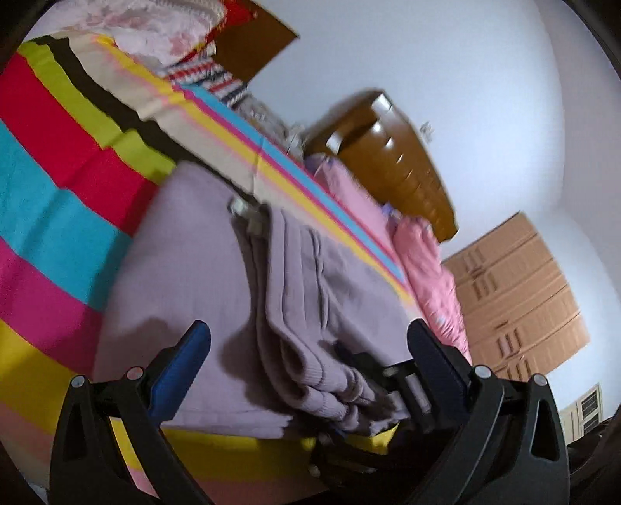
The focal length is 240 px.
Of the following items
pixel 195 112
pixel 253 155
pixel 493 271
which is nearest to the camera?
pixel 195 112

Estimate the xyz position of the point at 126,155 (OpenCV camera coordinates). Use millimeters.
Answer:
(-200, -109, 188)

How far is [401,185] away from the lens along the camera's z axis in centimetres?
174.9

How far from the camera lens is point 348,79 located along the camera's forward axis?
125.5 cm

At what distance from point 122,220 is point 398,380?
0.903 ft

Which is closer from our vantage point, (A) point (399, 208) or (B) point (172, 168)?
(B) point (172, 168)

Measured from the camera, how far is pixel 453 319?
50.67 inches

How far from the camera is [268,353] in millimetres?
169

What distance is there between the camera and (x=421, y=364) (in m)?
0.092

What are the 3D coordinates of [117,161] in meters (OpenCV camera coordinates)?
(-0.200, -0.097, 0.174)

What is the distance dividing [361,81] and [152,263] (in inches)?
66.17

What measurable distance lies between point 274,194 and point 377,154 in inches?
54.70

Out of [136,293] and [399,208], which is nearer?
[136,293]

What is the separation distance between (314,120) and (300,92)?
0.232m

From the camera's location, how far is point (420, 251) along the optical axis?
1357 mm

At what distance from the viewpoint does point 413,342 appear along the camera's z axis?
103 mm

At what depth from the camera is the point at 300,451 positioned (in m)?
0.178
